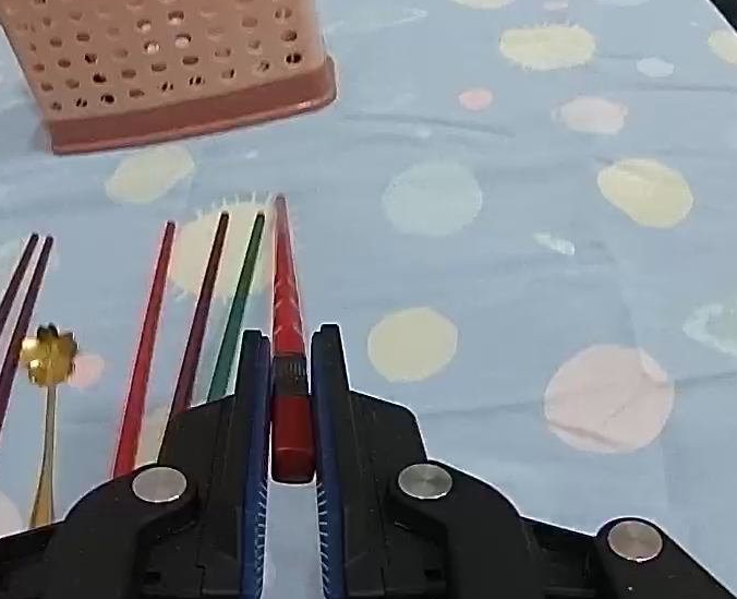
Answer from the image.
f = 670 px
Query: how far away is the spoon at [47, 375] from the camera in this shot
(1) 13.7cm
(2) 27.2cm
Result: 2
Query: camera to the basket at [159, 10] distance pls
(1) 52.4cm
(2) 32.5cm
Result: 2
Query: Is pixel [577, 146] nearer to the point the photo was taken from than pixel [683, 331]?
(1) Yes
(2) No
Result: 2
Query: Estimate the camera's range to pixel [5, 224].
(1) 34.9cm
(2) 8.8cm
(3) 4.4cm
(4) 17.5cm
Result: 1
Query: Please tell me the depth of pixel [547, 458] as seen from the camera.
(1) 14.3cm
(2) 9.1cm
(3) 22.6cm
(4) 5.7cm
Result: 3
